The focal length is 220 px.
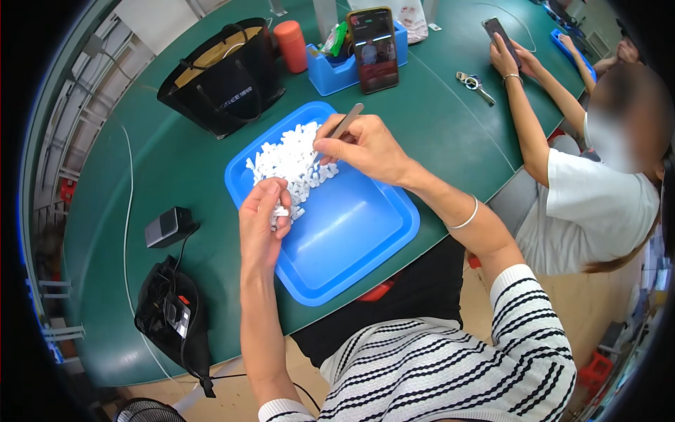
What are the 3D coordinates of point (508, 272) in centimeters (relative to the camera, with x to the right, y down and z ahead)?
(22.9, 9.2, 23.9)

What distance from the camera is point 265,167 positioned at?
0.344 m

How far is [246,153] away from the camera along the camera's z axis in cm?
33.7

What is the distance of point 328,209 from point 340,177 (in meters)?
0.055

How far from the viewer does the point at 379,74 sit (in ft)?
1.104

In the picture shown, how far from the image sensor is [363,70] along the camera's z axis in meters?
0.325

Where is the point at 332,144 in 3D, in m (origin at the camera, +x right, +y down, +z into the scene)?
(-0.019, -0.072, 0.237)

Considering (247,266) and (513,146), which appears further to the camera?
(513,146)

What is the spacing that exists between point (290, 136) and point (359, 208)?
0.564ft

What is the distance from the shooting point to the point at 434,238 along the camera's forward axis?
0.325m

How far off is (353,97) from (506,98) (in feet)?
1.180

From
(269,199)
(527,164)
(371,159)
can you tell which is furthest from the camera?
(527,164)

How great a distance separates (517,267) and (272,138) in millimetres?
445

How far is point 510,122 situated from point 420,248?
0.349 metres

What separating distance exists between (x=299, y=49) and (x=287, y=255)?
38.7 cm

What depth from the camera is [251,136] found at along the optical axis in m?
0.380

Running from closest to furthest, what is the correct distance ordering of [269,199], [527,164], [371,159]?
[371,159], [269,199], [527,164]

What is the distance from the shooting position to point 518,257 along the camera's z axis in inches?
10.26

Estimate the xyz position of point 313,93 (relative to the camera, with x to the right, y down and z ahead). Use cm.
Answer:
(-7.2, -22.9, 38.3)

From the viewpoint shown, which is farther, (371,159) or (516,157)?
(516,157)

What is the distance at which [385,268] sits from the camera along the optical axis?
32.7 centimetres

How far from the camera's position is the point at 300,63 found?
0.361 m
